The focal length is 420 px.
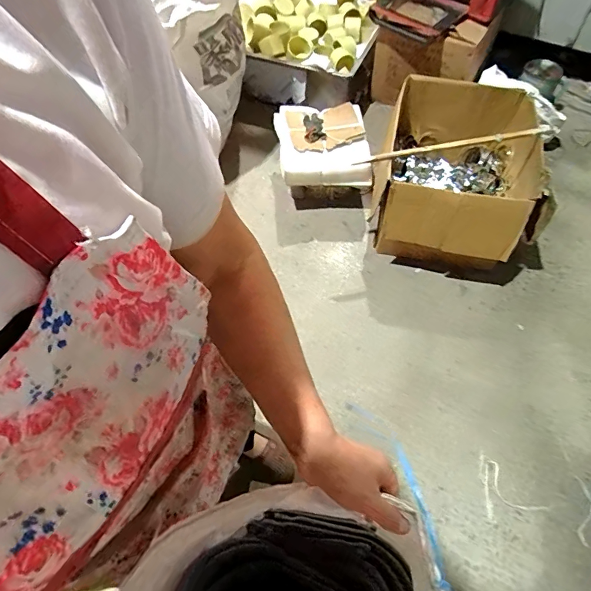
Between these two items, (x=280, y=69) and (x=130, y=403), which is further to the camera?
(x=280, y=69)

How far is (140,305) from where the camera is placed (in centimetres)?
20.1

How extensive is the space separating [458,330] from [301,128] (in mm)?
990

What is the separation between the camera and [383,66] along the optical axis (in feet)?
6.436

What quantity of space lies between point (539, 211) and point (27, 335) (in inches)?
57.98

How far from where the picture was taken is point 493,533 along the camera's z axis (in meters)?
1.066

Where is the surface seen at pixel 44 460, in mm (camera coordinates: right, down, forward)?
(-114, 75, 191)

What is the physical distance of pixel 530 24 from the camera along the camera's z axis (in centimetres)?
203.9

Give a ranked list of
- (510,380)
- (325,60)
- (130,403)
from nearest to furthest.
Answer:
(130,403), (510,380), (325,60)

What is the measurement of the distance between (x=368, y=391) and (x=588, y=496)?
658 mm

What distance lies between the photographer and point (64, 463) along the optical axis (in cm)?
19.8

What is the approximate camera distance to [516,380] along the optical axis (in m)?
1.296

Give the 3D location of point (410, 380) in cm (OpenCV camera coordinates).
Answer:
(37.2, 27.4, 131.8)

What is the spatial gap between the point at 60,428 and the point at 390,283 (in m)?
1.425

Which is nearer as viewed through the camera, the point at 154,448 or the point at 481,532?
the point at 154,448

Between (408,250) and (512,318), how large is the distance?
17.08 inches

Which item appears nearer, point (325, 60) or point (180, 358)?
point (180, 358)

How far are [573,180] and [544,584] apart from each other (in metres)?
1.509

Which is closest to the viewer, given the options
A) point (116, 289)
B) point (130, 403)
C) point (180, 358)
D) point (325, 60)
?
point (116, 289)

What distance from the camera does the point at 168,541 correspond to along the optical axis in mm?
419

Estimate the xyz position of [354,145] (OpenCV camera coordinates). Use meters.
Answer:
(0.226, -0.565, 1.584)

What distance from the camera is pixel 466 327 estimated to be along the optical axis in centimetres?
142.8

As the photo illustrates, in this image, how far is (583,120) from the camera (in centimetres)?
198.3
